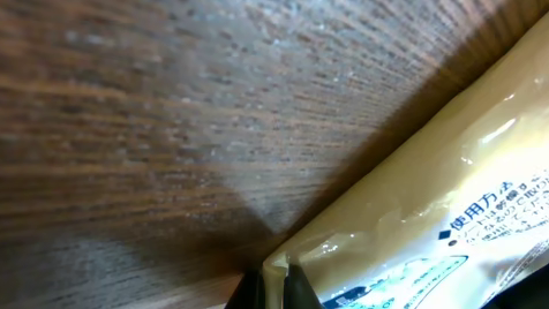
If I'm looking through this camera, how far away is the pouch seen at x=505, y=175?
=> 8.5 cm.
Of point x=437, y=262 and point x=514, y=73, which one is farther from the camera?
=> Point x=437, y=262.
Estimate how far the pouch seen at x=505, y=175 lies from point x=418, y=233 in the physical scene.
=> 2.4 cm.
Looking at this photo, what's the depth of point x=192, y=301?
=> 9.1 cm.
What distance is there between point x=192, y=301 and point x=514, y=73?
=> 8.9 cm.
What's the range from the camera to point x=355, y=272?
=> 9.0 cm.
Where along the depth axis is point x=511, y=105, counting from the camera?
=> 7.7 cm.
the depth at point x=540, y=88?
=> 7.5 cm.
